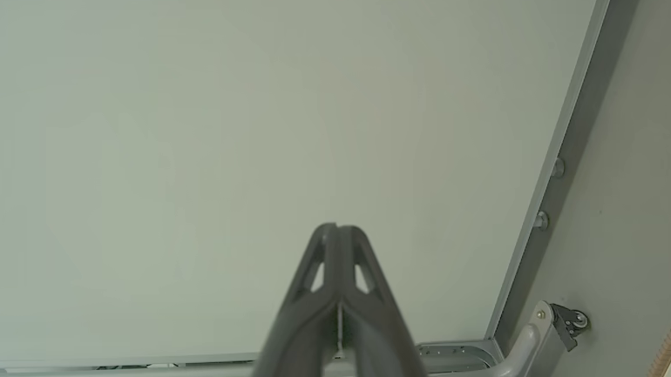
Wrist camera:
Q: Let me know the depth of pixel <639, 268>. No need to be exact.
A: 61cm
Q: Would you say pixel <454, 4> is behind pixel <410, 164>, depth-wise, from the camera's view? Yes or no?
A: no
Q: So how far away from us is pixel <111, 83> in this picture? No need to be exact.
A: 57cm
Q: Camera distance of pixel <295, 142>? No need to be exact.
A: 65cm
